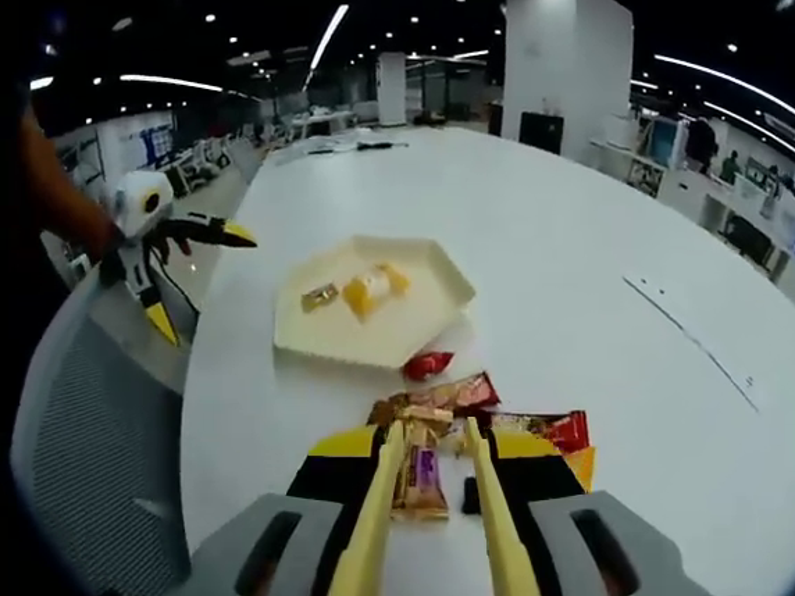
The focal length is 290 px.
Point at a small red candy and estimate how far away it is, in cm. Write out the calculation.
Position in the image: (424, 364)
Edge pixels: (405, 374), (452, 353)
Size in pixels = √((452 - 405)² + (374 - 353)²) = 51 px
Real size ≈ 4.3 cm
Depth = focal length · real size / size in pixels = 290 · 4.3 / 51 = 24.5 cm
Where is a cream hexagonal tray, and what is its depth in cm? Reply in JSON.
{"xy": [409, 321], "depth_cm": 29.7}
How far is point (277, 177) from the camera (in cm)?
81.2
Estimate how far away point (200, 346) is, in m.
0.263
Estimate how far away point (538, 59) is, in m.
2.061
